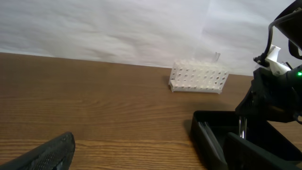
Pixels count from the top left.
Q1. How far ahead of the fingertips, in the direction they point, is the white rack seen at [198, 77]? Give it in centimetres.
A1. ~38.7 centimeters

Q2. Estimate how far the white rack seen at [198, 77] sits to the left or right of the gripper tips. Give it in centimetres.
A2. Right by 13.7 centimeters

